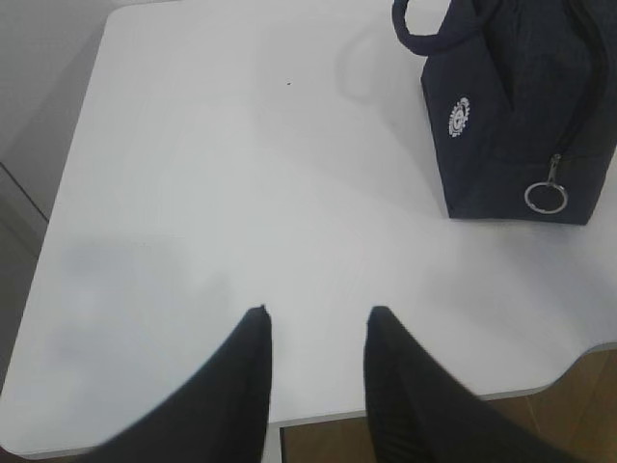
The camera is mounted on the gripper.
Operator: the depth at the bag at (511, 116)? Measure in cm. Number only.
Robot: 35.7
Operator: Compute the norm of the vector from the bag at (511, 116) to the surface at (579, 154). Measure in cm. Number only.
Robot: 6.7
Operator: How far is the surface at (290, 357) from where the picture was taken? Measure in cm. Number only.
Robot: 37.9
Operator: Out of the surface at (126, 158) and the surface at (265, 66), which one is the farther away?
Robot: surface at (265, 66)
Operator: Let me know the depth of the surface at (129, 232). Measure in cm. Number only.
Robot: 46.1
